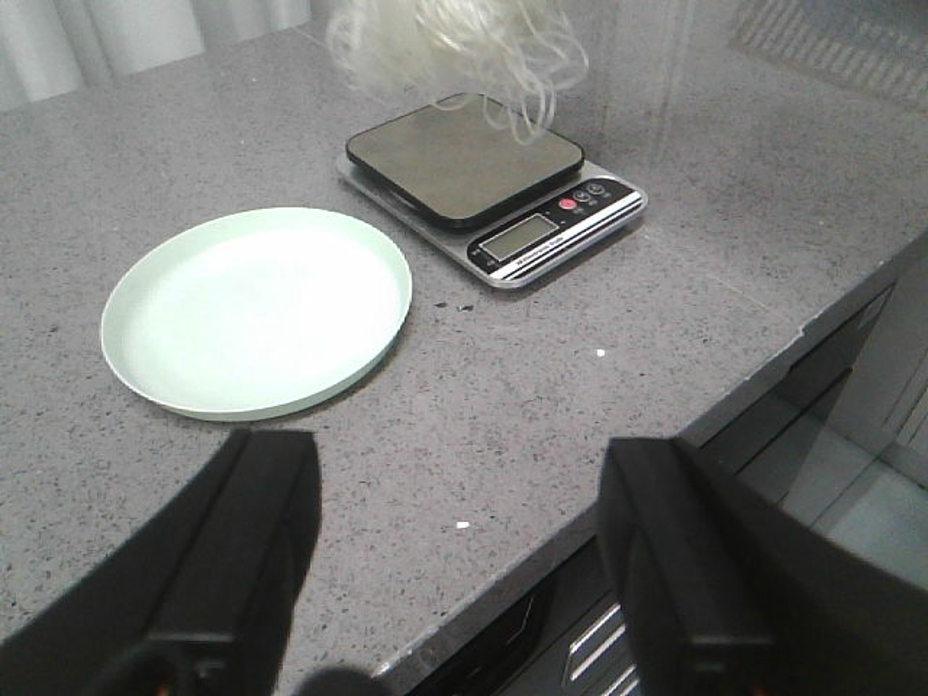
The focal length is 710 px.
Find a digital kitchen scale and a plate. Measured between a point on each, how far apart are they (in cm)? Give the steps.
Digital kitchen scale: pixel (503, 206), depth ≈ 47.8 cm
Plate: pixel (258, 312), depth ≈ 44.5 cm
Difference across the image ≈ 17.1 cm
Depth difference = 47.8 - 44.5 = 3.3 cm
Total distance = sqrt(difference across the image^2 + depth difference^2) = sqrt(17.1^2 + 3.3^2) = 17.4 cm
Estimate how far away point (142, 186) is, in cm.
56.6
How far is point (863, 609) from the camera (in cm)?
6.8
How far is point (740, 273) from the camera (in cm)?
47.0
